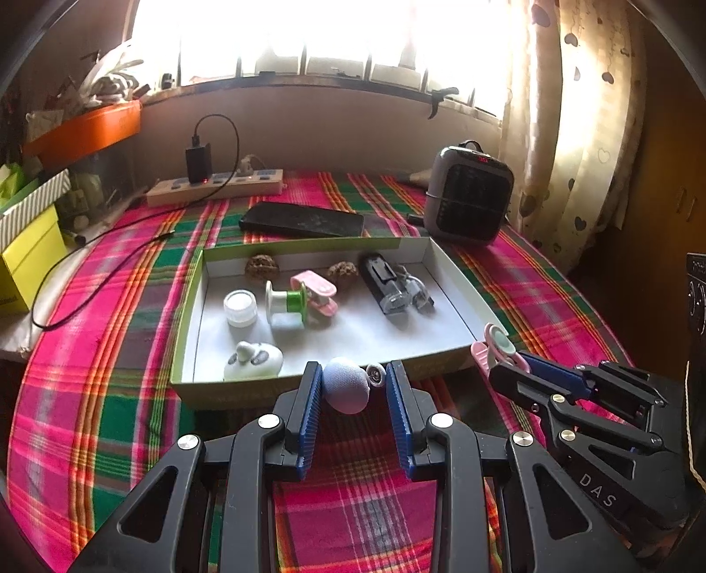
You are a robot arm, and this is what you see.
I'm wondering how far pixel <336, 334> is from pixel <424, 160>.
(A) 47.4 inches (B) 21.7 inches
(B) 21.7 inches
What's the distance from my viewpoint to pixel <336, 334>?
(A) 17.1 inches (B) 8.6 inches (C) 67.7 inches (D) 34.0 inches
(B) 8.6 inches
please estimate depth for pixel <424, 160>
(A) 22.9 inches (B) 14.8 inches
(A) 22.9 inches
